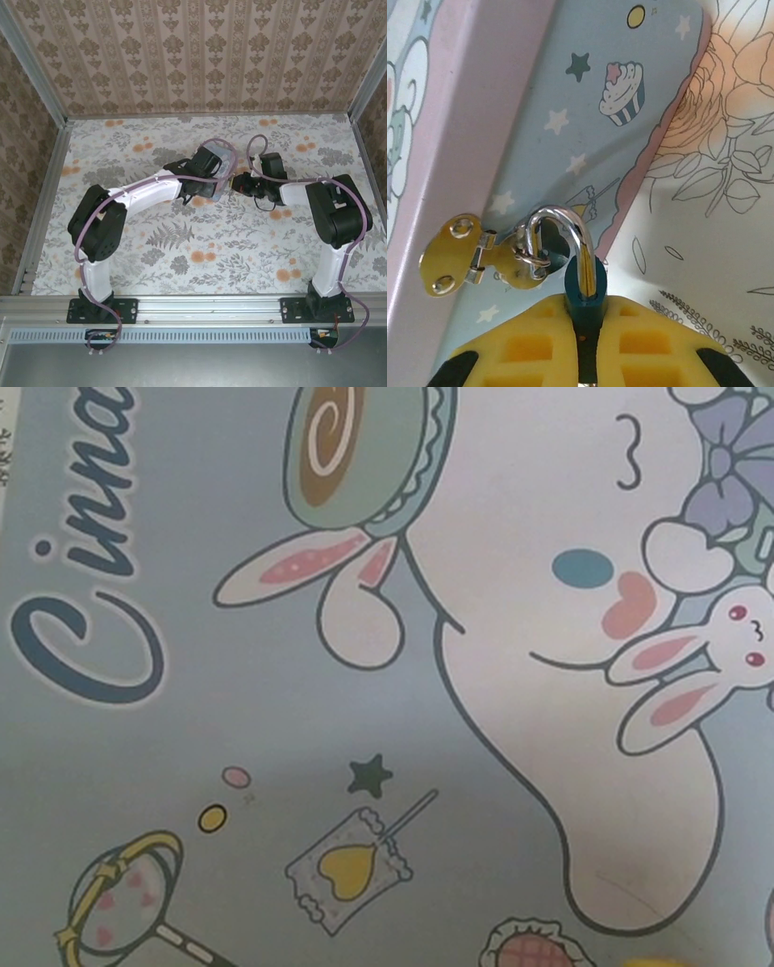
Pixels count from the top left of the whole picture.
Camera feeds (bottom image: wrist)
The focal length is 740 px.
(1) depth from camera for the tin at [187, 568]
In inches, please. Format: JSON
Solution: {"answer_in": 4.1}
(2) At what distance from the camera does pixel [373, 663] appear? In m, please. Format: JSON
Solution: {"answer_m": 0.098}
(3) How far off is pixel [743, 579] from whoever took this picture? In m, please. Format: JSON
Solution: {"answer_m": 0.096}
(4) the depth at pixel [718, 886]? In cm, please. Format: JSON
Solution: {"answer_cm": 8.9}
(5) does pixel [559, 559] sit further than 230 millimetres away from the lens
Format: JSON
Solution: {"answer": false}
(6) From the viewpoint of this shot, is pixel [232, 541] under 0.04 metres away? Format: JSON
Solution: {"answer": false}
